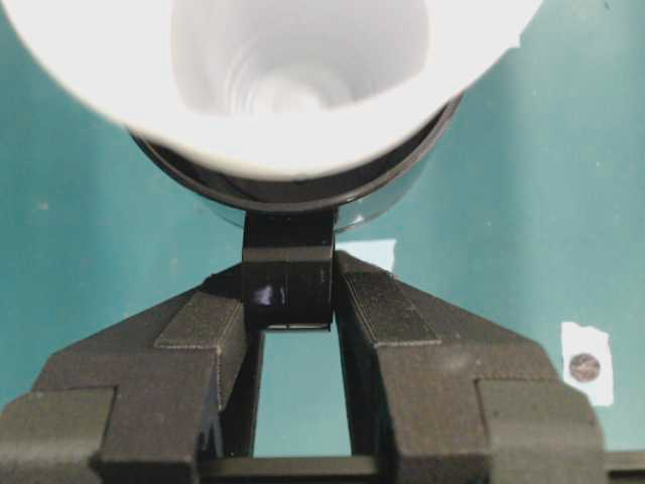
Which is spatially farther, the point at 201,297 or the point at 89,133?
the point at 89,133

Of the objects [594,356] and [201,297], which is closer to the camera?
[201,297]

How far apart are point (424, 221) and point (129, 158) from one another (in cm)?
11.9

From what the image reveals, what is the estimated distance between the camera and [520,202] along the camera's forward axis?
0.243m

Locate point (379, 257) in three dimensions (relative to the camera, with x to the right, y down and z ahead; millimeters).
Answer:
(26, 8, 248)

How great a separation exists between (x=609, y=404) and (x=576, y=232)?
0.066 m

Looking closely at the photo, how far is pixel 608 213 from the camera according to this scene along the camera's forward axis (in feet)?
0.788

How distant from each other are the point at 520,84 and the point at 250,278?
164 millimetres

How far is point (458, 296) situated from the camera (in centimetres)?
24.5

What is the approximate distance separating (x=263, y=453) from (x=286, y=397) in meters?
0.024

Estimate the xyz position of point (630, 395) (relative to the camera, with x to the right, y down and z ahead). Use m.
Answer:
(0.120, 0.059, 0.239)

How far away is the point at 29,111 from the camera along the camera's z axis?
0.260 meters

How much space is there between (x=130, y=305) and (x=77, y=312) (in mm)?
22

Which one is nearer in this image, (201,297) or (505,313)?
(201,297)

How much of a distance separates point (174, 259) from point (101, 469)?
0.604ft

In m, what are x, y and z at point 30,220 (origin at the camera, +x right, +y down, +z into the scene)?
(-0.114, -0.007, 0.260)

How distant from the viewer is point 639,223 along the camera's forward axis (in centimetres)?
23.9

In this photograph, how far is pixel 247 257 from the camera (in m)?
0.126

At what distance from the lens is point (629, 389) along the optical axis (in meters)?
0.239

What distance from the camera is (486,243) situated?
244 millimetres

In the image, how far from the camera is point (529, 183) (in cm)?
24.3
